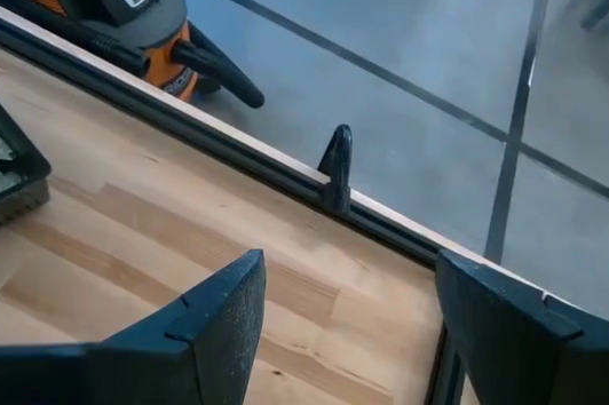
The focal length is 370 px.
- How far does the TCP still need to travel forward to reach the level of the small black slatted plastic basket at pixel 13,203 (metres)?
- 0.15 m
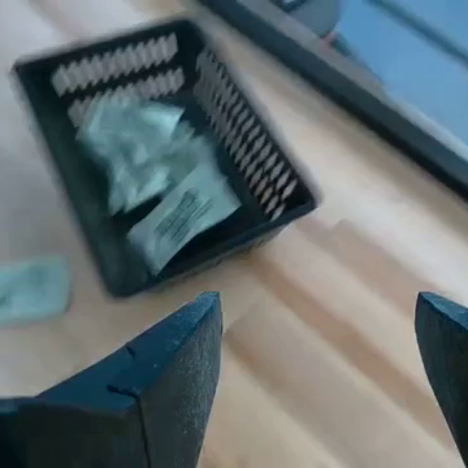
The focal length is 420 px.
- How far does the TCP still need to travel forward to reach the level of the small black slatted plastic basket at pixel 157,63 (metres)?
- 0.20 m
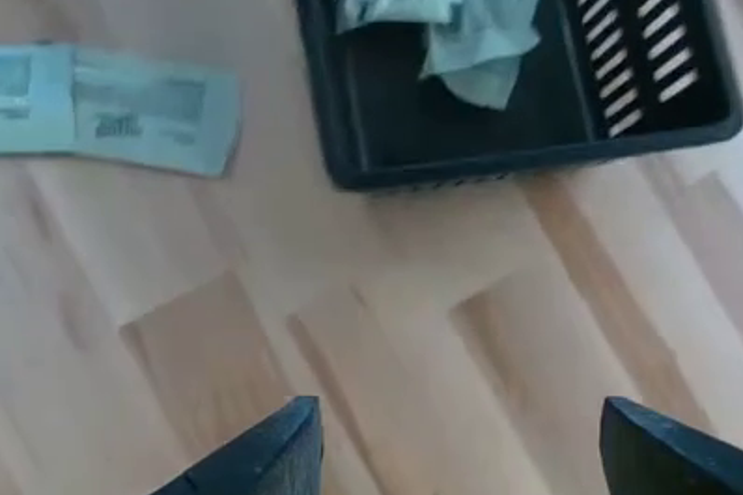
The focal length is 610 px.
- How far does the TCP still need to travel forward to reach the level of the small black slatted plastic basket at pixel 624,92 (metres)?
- 0.11 m
